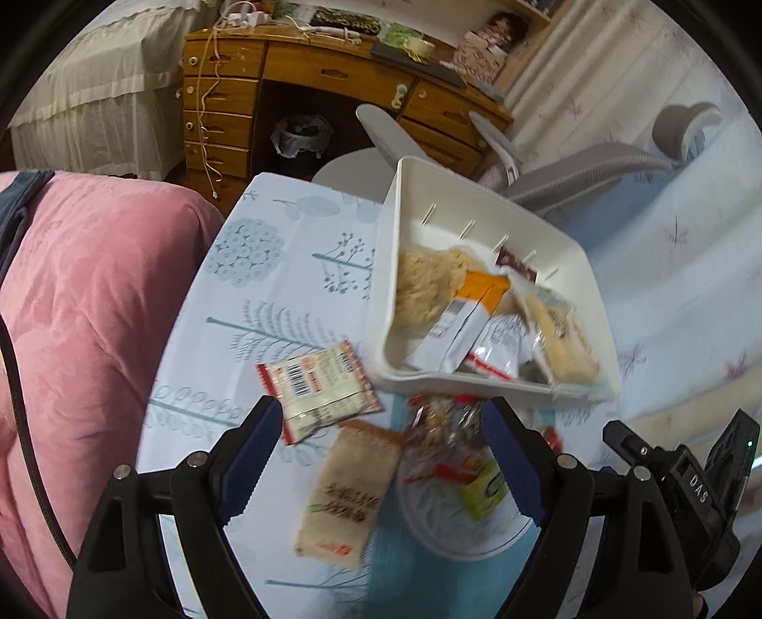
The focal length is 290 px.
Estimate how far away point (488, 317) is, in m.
0.265
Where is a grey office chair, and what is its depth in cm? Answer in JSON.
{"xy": [571, 175], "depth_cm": 29.7}
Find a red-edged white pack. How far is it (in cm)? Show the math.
Location: (319, 386)
Edge pixels: (306, 354), (333, 424)
Apparent size = sqrt((333 - 306)^2 + (424 - 354)^2) = 75 px
Physical size: about 6.2 cm
Distance = focal length * physical size / apparent size = 290 * 6.2 / 75 = 24.0 cm
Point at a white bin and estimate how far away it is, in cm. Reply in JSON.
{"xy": [481, 381], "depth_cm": 20.0}
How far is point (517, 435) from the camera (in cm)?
8.4
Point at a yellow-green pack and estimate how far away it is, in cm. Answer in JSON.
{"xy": [484, 485], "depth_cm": 23.2}
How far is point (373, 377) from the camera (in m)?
0.240
